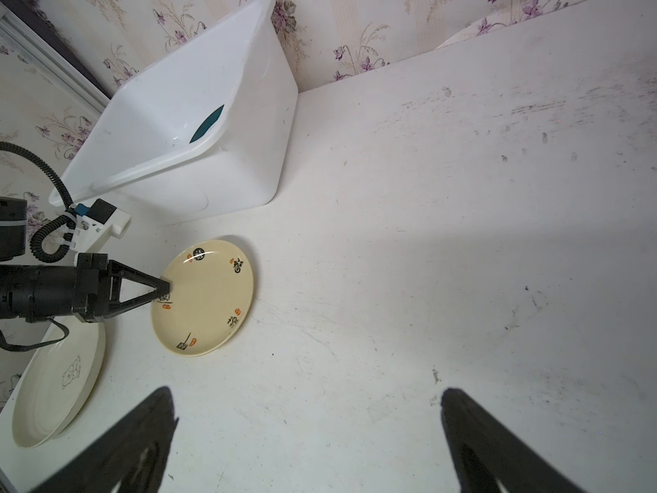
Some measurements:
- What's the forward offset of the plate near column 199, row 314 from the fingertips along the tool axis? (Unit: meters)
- Counting only the direction the gripper points, the plate near column 199, row 314 is ahead of the jaw tips by 0.248 m.
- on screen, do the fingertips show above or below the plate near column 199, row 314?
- In the image, the fingertips are below the plate near column 199, row 314.
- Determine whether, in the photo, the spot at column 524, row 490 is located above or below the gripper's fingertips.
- In the photo, the spot at column 524, row 490 is below the gripper's fingertips.
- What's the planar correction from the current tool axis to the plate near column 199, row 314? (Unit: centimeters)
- The in-plane displacement from the gripper axis to the plate near column 199, row 314 amounts to 14.9 cm left and 17.1 cm down.
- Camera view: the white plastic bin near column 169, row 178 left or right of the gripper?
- To bring the tool in line with the white plastic bin near column 169, row 178, nudge it left.
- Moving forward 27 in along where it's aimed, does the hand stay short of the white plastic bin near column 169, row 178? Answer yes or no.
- no
